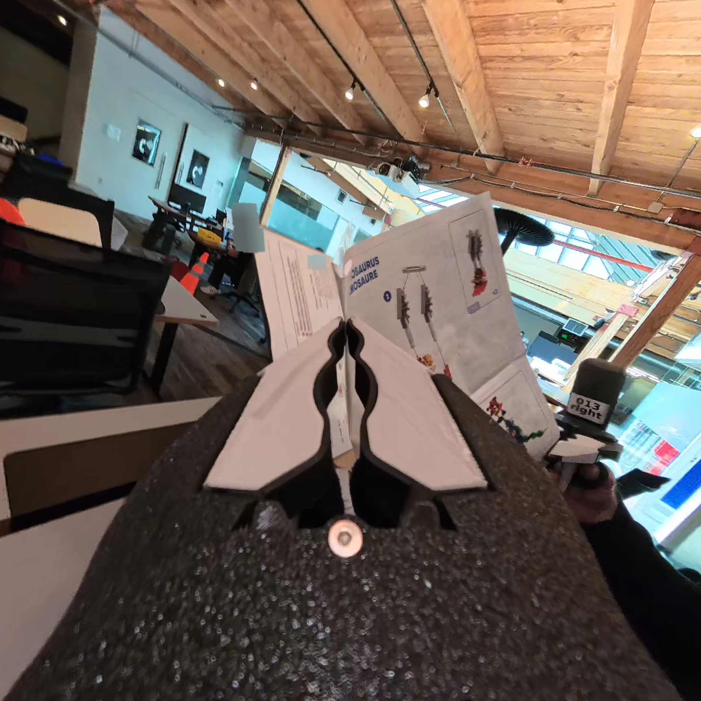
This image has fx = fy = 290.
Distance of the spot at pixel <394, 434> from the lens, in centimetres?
Approximately 7.5 cm.

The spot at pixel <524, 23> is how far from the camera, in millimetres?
It's roughly 2261 mm from the lens.

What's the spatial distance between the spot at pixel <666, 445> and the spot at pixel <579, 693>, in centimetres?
Around 676.2 cm, point to point.

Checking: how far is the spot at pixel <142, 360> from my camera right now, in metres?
The depth is 1.303 m.

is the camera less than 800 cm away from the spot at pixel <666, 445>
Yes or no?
Yes.

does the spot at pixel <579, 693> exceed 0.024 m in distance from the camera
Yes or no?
Yes.

